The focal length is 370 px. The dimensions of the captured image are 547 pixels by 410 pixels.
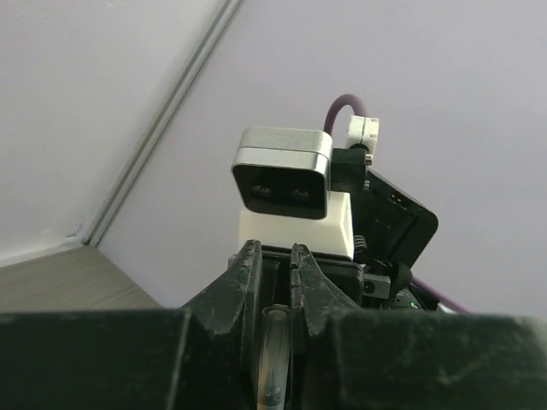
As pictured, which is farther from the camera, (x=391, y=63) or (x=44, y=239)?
(x=44, y=239)

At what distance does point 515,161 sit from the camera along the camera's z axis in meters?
0.618

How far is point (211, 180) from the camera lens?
2.533ft

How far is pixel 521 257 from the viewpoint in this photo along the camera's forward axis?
0.627 meters

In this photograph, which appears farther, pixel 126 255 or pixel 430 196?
pixel 126 255

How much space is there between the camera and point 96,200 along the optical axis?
30.91 inches

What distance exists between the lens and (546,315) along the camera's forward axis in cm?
62.3

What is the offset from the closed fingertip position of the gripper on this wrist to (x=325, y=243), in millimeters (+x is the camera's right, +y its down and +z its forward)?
(25, 0, 30)

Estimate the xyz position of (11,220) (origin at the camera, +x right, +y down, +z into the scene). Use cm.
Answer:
(-43.8, 2.6, 61.9)

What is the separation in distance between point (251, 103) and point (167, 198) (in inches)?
10.73

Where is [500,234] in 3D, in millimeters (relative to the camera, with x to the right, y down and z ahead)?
(397, 51, 634)

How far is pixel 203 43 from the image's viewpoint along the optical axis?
0.734 m

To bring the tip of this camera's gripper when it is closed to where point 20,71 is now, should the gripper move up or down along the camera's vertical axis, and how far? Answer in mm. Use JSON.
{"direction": "up", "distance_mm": 190}

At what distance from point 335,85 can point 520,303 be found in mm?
511

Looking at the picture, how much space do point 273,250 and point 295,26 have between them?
2.072 feet

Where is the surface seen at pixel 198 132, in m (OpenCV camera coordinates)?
(-0.155, -0.150, 0.772)

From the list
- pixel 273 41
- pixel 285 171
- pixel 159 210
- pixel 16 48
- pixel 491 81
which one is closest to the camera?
pixel 285 171

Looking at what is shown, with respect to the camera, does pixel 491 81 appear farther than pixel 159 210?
No

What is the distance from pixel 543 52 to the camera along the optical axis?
1.951 ft

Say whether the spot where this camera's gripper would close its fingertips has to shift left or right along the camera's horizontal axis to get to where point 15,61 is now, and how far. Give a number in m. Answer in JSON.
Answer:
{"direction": "left", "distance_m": 0.321}

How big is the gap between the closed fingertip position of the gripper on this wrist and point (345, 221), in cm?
4.8

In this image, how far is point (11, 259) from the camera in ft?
2.145

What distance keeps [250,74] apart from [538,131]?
52.3 centimetres

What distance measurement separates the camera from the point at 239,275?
0.346 feet

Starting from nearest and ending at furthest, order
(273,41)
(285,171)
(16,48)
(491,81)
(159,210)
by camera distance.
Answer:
(285,171), (16,48), (491,81), (273,41), (159,210)

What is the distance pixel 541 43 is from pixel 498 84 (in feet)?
0.282

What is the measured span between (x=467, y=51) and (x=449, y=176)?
0.215 metres
